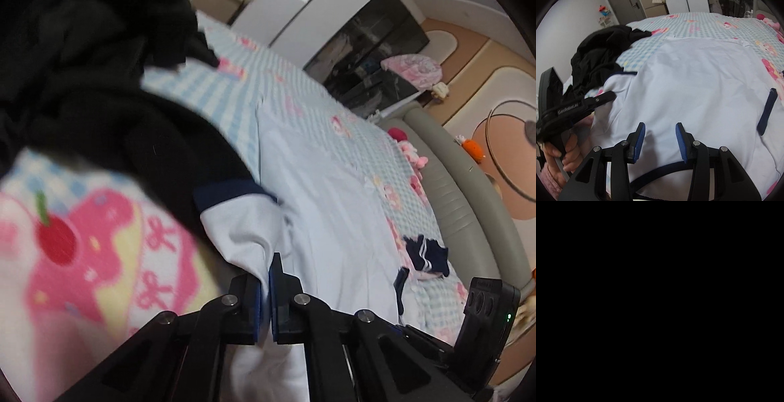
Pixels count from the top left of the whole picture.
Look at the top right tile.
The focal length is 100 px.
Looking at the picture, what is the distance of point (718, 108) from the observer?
12.3cm

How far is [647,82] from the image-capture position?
0.575 ft

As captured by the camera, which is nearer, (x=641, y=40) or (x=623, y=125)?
(x=623, y=125)

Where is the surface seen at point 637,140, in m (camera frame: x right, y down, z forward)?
(-0.021, 0.038, 0.083)

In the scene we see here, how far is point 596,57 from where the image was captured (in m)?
0.33

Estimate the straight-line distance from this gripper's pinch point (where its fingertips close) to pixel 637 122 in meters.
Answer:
0.04

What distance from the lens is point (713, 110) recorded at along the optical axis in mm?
124

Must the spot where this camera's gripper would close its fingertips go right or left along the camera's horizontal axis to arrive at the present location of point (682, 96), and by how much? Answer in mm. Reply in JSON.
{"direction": "right", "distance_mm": 35}

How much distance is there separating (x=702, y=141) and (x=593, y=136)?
0.620 feet

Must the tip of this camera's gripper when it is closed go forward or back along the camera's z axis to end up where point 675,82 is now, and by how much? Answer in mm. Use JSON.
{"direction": "forward", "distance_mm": 33}

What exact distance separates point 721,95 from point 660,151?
127 mm

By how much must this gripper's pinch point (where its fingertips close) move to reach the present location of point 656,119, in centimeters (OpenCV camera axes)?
(-0.6, -0.9, 1.1)

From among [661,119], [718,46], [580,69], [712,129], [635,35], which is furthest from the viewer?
[635,35]

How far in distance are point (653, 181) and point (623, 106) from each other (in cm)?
12.7

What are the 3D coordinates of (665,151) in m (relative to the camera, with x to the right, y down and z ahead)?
(0.007, 0.069, 0.115)

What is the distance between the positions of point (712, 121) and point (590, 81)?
36.7 centimetres

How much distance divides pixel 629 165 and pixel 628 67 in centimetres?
25.4

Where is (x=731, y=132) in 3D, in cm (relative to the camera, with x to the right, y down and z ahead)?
(9.9, 4.5, 9.8)

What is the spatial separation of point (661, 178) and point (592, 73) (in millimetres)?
357

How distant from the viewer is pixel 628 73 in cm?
19.2

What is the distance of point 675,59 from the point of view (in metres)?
0.22

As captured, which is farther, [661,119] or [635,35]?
[635,35]

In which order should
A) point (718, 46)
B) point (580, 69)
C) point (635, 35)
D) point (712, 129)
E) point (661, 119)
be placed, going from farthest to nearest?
point (635, 35) > point (580, 69) > point (718, 46) > point (661, 119) > point (712, 129)

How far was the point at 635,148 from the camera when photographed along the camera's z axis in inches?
2.85

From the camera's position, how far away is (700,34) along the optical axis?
0.34 m

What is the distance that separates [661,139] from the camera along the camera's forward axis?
12.5cm

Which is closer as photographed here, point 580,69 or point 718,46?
point 718,46
